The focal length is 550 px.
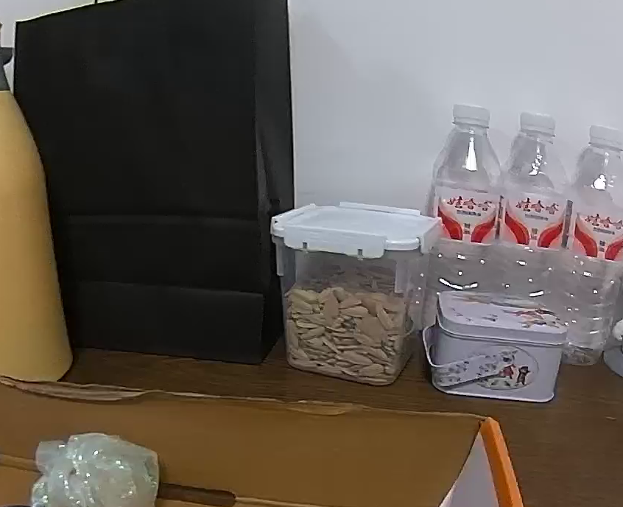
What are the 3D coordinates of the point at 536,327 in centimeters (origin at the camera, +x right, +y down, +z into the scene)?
(17.5, 5.1, 40.0)

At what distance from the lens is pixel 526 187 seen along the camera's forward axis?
1.530ft

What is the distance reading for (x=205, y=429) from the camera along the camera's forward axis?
0.277 m

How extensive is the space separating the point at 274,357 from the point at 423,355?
13.2 centimetres

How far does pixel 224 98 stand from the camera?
0.417 m

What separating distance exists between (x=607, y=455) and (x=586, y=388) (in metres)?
0.105

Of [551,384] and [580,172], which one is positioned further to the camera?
[580,172]

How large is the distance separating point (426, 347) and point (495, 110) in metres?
0.234

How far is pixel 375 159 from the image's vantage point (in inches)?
20.63

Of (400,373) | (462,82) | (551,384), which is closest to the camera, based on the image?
(551,384)

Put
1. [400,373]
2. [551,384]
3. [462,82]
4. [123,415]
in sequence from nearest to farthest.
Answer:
1. [123,415]
2. [551,384]
3. [400,373]
4. [462,82]

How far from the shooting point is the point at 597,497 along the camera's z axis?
292mm

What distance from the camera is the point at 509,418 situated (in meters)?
0.386

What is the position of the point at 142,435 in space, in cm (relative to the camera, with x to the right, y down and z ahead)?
(-9.5, 9.9, 28.5)

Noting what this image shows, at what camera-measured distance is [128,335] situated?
0.486m

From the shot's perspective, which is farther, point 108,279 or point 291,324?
point 108,279

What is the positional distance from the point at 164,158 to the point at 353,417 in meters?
0.282

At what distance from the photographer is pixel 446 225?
0.472 m

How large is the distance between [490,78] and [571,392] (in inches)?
11.51

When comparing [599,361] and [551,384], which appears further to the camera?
[599,361]

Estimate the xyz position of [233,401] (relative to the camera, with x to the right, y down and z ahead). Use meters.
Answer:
(-0.040, 0.075, 0.270)

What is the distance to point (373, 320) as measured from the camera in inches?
16.33

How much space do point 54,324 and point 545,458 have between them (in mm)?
397
